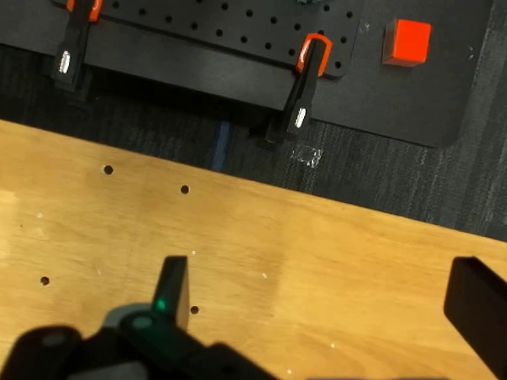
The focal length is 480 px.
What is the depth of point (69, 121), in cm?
120.8
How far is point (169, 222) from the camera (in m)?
0.517
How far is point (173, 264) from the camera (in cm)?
14.7
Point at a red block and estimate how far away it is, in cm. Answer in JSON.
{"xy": [406, 43], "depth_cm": 50.4}
